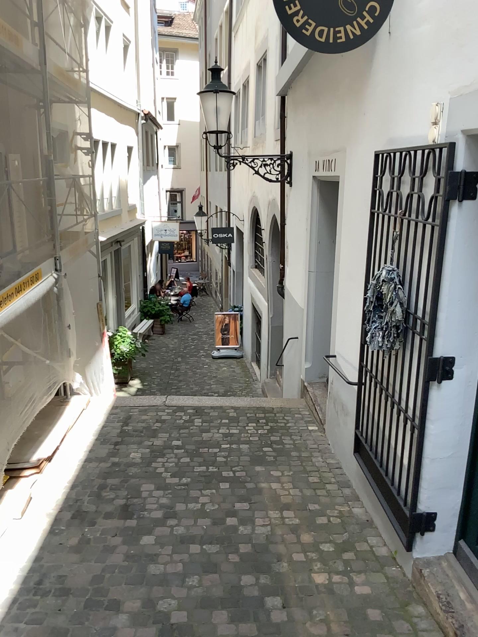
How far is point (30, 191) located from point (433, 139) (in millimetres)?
3330

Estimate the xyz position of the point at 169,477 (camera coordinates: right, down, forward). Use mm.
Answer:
(-549, 1251, 4125)

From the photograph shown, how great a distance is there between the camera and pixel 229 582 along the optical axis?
2826mm

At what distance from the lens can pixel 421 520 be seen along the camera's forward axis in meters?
2.80

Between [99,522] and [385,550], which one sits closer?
[385,550]

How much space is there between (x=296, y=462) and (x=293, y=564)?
1.44 metres

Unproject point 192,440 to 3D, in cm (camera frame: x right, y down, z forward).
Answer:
(-45, 115, 493)

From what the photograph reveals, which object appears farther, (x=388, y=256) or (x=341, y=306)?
(x=341, y=306)

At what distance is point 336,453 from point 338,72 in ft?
9.81

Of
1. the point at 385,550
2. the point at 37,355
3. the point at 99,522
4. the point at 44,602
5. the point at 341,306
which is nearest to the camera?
the point at 44,602

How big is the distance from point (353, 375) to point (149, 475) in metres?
1.77

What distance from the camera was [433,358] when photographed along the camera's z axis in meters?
2.54

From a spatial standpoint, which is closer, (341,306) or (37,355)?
(341,306)

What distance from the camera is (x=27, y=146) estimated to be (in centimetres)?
436

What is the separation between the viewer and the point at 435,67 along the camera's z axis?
97.0 inches

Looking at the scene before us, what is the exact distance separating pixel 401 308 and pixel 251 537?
1677mm

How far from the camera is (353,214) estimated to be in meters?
3.88

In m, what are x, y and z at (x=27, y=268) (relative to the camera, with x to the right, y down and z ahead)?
(-1.81, -0.41, 4.53)

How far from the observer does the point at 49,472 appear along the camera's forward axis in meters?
4.16

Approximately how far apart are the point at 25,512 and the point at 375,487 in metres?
2.33

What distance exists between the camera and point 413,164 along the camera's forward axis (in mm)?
2725

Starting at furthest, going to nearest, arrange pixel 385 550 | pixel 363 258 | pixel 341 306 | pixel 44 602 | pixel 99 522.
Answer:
pixel 341 306 > pixel 363 258 > pixel 99 522 > pixel 385 550 > pixel 44 602

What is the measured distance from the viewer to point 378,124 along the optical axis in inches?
129
